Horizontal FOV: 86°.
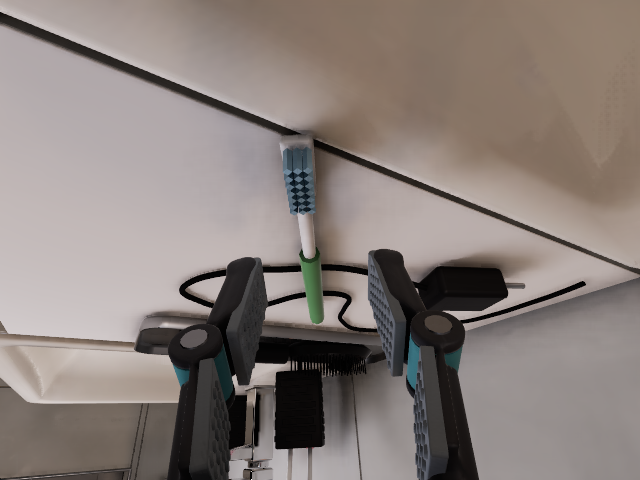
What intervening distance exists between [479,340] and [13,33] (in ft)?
1.368

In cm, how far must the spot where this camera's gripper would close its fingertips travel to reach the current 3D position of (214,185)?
6.5

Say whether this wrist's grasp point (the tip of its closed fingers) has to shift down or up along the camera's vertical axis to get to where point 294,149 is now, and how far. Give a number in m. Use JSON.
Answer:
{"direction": "up", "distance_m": 0.055}

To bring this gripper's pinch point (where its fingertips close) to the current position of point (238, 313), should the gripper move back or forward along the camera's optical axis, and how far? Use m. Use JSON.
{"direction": "back", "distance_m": 0.025}

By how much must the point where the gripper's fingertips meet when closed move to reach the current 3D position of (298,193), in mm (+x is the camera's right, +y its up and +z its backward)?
(-7, 40, 6)

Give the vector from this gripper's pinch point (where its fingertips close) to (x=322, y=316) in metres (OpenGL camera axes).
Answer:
(0.003, -0.036, -0.130)

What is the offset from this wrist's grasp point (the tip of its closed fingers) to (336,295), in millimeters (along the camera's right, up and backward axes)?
(14, -20, -126)

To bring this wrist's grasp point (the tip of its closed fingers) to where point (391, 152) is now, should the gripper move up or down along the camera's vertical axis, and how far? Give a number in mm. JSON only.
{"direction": "up", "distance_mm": 55}

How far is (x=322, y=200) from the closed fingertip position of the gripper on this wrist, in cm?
4.9

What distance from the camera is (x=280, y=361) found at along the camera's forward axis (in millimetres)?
367

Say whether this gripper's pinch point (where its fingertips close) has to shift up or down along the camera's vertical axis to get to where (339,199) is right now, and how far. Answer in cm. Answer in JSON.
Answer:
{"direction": "up", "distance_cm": 4.1}

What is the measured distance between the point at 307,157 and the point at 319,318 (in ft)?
0.557

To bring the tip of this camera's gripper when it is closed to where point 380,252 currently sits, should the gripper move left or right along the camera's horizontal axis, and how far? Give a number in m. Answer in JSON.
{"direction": "right", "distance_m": 0.025}

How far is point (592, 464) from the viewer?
0.272m

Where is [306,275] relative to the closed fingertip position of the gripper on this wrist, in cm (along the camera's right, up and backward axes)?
(-0.7, 0.2, -6.6)

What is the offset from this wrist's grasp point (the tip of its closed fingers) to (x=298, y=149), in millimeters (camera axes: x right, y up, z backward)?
(-6, 55, 12)

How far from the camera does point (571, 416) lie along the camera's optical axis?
0.290m

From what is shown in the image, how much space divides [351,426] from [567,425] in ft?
1.031

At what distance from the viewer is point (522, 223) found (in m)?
0.197

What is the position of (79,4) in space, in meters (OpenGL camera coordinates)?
(-0.057, 0.056, -0.081)
